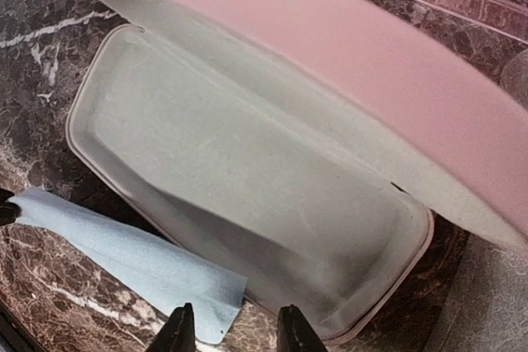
- the light-blue cloth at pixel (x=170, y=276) side relative to gripper (left/right): Left
- the light-blue cloth observed depth: 12 centimeters
